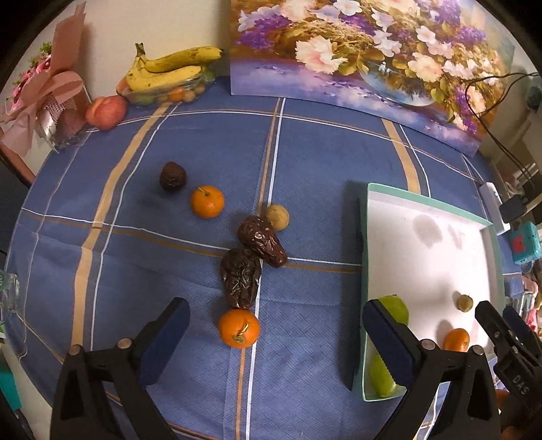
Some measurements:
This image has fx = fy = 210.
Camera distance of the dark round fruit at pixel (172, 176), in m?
I'd estimate 0.213 metres.

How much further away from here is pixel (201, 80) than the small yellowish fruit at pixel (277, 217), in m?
Roughly 0.084 metres.

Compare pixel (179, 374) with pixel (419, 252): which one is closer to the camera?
Pixel (179, 374) is nearer.

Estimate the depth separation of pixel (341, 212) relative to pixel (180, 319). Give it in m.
0.141 metres more distance.

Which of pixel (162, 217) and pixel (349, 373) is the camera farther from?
Pixel (162, 217) is more distant.

